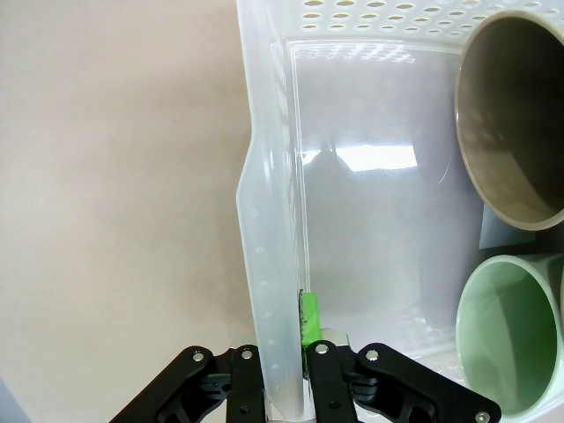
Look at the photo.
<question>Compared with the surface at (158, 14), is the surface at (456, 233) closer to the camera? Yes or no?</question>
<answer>no</answer>
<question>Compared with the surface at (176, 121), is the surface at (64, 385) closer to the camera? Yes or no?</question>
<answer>no</answer>
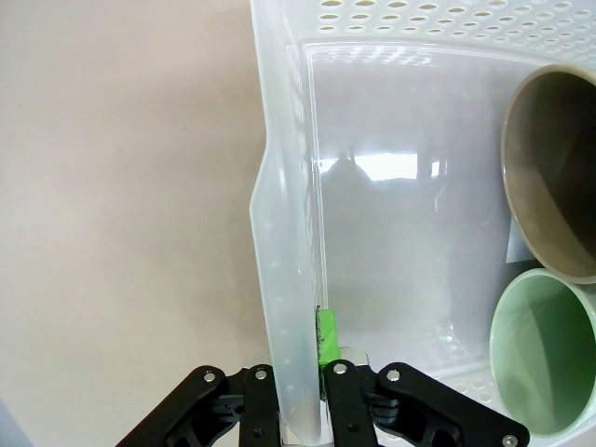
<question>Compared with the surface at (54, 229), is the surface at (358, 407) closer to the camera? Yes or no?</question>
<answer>yes</answer>
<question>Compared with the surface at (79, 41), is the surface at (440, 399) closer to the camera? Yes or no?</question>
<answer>yes</answer>
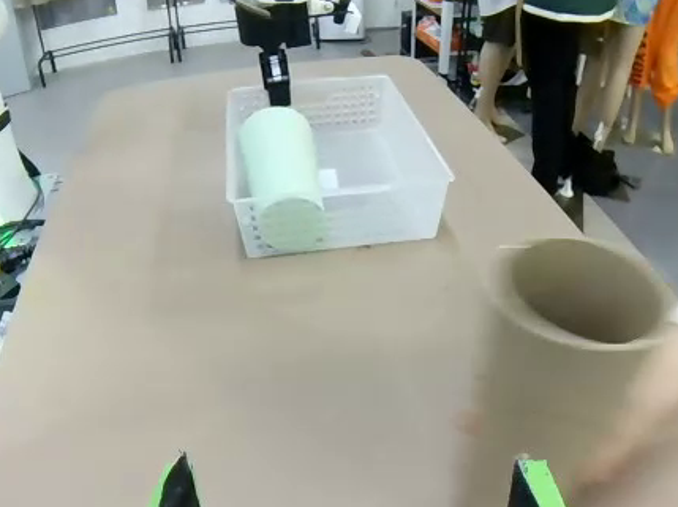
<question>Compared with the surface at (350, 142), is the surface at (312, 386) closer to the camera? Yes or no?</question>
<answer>yes</answer>
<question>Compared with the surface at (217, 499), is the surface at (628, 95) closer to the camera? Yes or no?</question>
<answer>no</answer>
